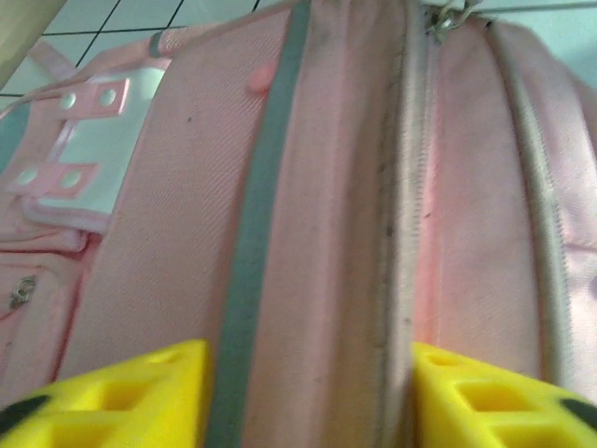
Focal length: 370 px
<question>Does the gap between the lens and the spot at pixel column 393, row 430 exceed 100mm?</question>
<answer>no</answer>
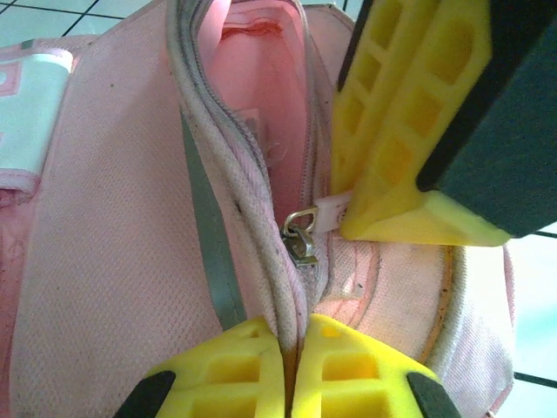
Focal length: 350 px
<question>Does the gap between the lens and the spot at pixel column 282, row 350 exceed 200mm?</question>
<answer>no</answer>
